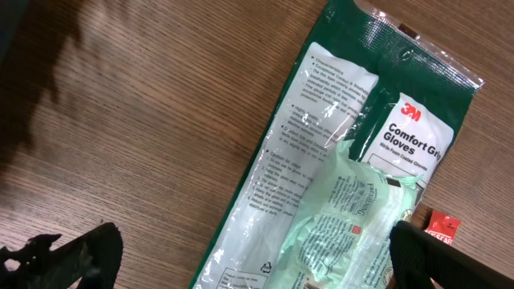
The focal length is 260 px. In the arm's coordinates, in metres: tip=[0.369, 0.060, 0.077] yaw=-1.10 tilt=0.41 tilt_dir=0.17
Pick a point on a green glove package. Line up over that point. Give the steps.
Green glove package: at (379, 91)
Going straight down, the gripper lands at: (240, 185)
Error right in the image ≈ 0.095 m
Error up in the image ≈ 0.066 m
Image right, in the arm's axes = (cos(yaw), sin(yaw)) = (cos(-1.10), sin(-1.10)) = (0.454, -0.891)
Image up, in the arm's axes = (-sin(yaw), cos(yaw)) = (0.891, 0.454)
Move = error right × image right + error up × image up = 0.095 × (0.454, -0.891) + 0.066 × (0.891, 0.454) = (0.102, -0.055) m
New position = tip + move = (0.369, 0.060) + (0.102, -0.055) = (0.471, 0.005) m
Length of the move = √(0.102² + (-0.055)²) = 0.116 m
Lined up to begin with (within 0.02 m)? 0.116 ≥ 0.02, so no
